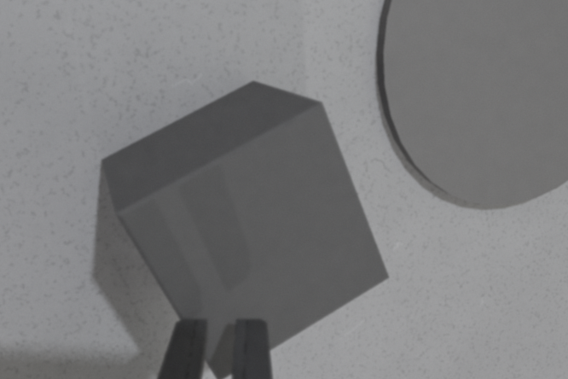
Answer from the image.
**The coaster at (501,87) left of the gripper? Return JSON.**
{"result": false}

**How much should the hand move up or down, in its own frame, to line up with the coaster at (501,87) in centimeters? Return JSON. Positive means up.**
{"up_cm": 2.1}

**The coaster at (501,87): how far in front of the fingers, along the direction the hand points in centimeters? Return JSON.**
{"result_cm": 8.2}

